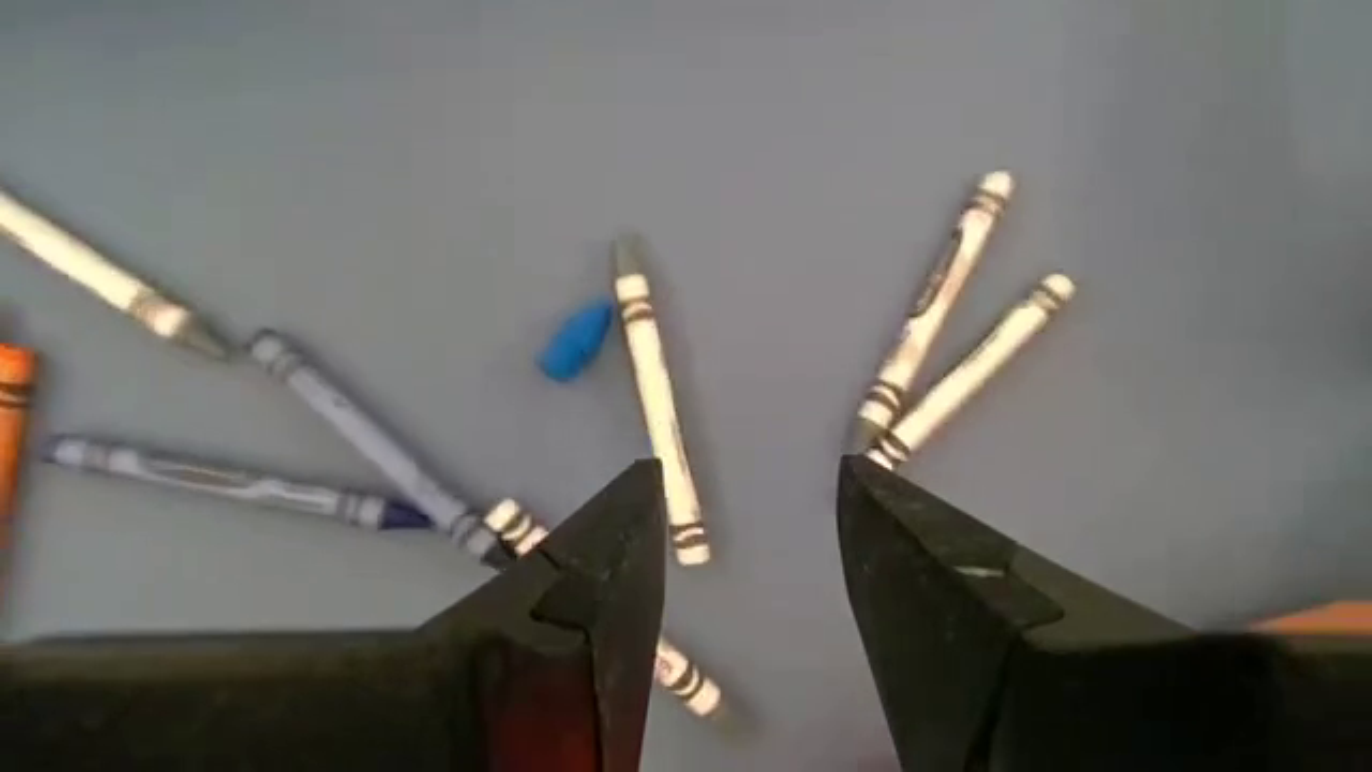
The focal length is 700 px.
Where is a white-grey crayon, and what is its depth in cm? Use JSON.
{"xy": [273, 352], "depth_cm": 17.4}
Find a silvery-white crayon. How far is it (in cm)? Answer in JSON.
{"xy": [1025, 318], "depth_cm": 19.3}
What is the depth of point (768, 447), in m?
0.19
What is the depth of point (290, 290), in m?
0.18
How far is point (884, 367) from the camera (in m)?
0.19
